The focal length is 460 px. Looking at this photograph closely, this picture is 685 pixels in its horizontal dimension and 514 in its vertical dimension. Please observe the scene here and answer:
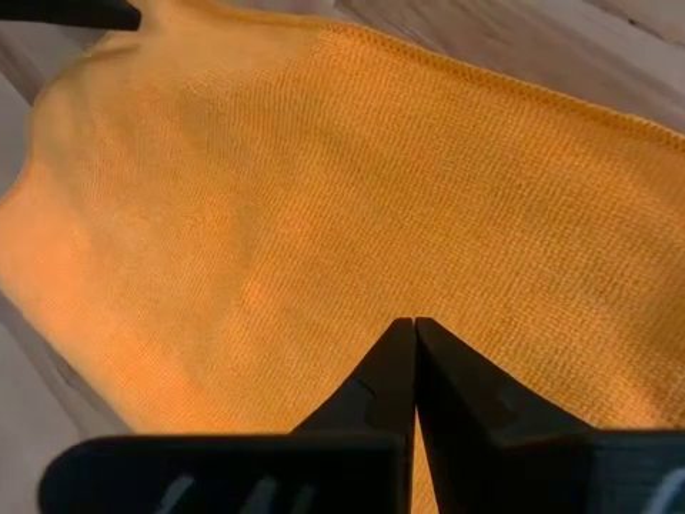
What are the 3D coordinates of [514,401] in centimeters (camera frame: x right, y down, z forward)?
(2.4, 2.0, 6.3)

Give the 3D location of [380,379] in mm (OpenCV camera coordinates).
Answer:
(6, 19, 73)

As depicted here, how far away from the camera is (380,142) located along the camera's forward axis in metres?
0.163

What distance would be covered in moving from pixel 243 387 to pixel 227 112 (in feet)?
0.363

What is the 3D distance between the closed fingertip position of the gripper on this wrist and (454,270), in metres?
0.047

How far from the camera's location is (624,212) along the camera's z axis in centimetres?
12.9

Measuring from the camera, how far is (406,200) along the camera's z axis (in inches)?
6.25

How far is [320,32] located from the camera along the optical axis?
0.175 m

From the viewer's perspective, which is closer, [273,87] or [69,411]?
[273,87]

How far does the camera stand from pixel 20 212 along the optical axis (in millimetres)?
238

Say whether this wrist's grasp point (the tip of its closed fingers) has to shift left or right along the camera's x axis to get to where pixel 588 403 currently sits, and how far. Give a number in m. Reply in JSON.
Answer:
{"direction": "right", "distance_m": 0.054}

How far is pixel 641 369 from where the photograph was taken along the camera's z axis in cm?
12.4

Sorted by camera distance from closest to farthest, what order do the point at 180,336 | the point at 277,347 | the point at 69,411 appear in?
the point at 277,347
the point at 180,336
the point at 69,411

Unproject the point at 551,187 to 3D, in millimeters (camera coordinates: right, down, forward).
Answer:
(65, -21, 138)

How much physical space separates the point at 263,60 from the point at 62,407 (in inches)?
7.47

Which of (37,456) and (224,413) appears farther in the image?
(37,456)

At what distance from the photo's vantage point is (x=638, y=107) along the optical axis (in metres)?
0.133

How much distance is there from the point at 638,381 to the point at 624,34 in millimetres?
105

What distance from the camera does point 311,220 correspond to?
0.572 ft

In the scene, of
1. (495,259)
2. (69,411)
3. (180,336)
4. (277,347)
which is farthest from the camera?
(69,411)

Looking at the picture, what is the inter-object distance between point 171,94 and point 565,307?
17.9cm

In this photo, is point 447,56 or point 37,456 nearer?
point 447,56

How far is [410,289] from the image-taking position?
0.156m

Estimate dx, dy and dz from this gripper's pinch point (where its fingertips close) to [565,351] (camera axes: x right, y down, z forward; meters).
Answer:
(0.049, 0.009, 0.025)

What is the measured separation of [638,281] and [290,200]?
0.396 ft

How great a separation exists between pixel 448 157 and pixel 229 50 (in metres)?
0.105

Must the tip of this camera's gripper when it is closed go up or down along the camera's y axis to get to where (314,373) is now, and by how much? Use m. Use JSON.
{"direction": "down", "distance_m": 0.023}
